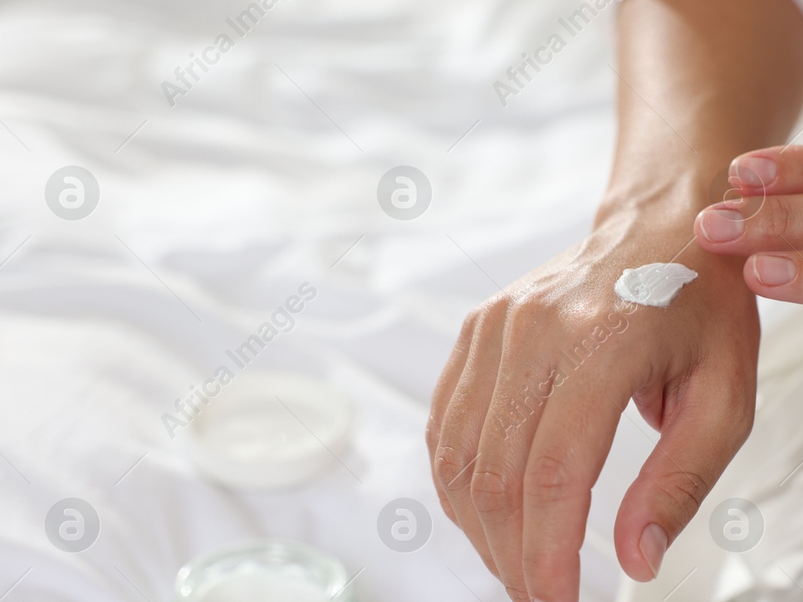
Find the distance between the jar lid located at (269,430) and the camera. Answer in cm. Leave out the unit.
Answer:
58.4
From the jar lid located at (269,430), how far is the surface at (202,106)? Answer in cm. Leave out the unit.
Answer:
23.4
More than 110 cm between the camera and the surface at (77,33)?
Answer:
no
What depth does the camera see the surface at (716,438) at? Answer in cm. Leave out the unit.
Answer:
44.0
